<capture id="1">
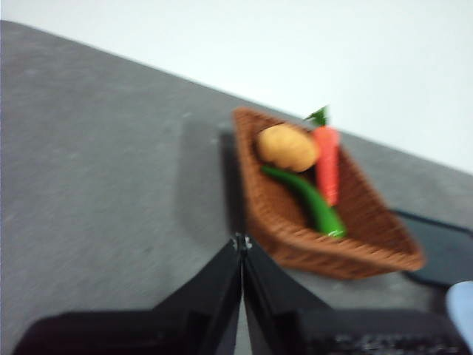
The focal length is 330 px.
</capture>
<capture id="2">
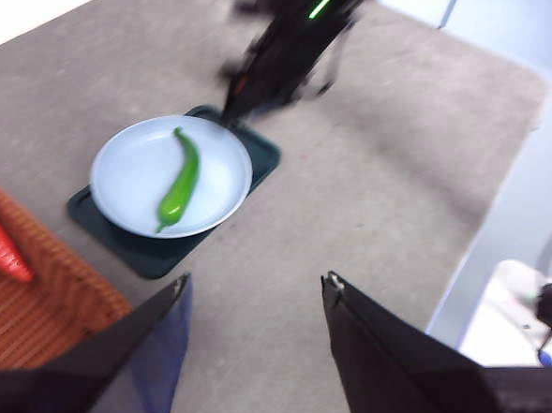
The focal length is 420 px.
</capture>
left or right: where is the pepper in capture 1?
Right.

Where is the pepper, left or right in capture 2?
Left.

